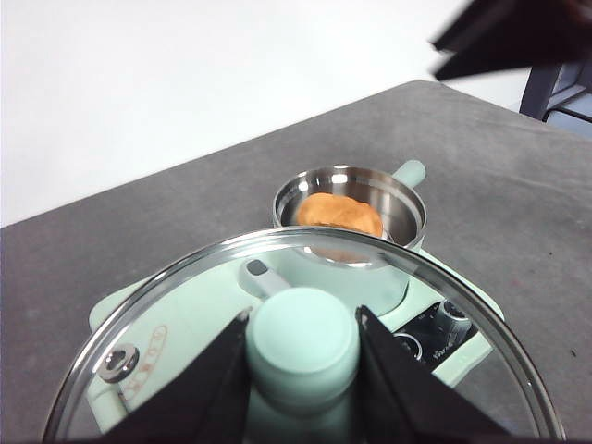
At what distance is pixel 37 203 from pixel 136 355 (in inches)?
16.68

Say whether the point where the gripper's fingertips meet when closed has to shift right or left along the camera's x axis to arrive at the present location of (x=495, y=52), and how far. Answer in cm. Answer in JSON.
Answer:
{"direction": "right", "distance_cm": 8.3}

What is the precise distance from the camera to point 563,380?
1.426 ft

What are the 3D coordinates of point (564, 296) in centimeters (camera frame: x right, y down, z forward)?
(32.3, 9.2, 52.2)

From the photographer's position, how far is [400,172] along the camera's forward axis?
519 millimetres

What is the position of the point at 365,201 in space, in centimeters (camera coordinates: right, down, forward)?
(7.4, -2.5, 49.4)

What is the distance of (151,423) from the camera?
7.1cm

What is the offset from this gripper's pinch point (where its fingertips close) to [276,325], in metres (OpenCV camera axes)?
(-0.007, -0.006, -0.025)

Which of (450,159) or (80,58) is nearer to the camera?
(80,58)

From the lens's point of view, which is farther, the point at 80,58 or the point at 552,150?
the point at 552,150

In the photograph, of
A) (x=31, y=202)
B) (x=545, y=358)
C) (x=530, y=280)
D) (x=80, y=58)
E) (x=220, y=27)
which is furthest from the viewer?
(x=220, y=27)

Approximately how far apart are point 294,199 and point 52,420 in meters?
0.36

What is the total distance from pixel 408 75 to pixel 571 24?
37.09 inches

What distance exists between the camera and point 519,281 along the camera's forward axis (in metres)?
0.54

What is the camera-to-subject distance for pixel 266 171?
0.74 meters

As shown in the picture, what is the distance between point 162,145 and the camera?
2.371 ft

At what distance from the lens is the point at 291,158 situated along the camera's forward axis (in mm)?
773

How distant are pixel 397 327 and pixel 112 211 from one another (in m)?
0.47

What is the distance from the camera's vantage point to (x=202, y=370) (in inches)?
3.42

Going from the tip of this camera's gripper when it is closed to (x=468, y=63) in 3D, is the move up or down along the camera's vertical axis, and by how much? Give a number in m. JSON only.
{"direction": "up", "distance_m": 0.103}

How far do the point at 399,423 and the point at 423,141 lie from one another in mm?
802

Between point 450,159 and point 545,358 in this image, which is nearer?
point 545,358

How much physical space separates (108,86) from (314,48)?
395mm

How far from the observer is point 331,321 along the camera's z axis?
0.323 ft

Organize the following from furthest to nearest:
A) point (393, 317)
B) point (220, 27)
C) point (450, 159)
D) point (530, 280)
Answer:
point (450, 159), point (220, 27), point (530, 280), point (393, 317)

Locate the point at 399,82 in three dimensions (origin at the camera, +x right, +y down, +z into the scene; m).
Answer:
(0.236, -0.344, 1.037)

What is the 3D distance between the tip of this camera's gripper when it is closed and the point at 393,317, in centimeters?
32.2
